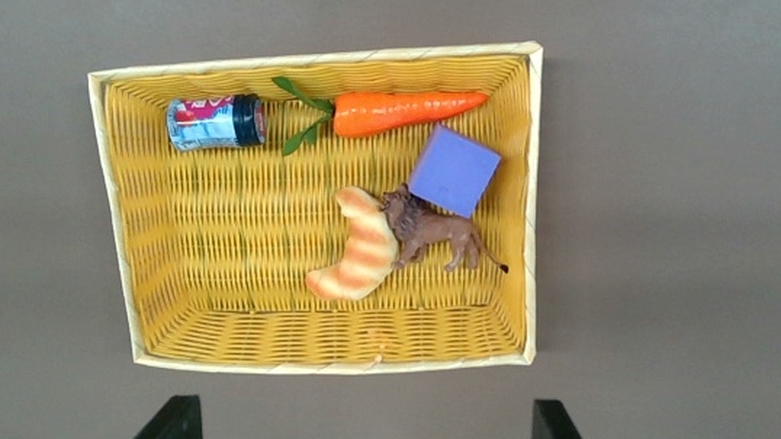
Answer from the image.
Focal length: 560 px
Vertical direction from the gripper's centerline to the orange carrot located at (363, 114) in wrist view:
up
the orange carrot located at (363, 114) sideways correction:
left 28 mm
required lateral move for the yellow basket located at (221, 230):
left
